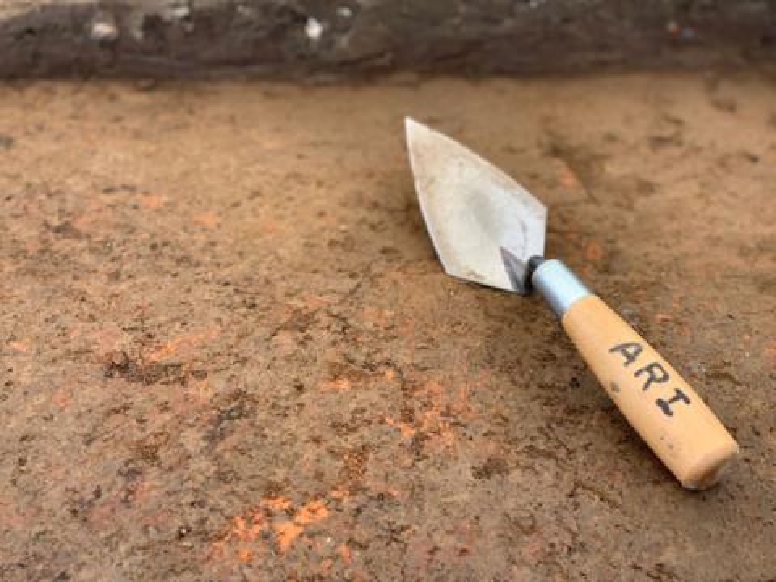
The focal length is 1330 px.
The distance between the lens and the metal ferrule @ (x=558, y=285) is 629 mm.
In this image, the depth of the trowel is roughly 673 mm.
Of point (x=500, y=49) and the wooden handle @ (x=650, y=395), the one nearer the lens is the wooden handle @ (x=650, y=395).
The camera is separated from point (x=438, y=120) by 810 mm.
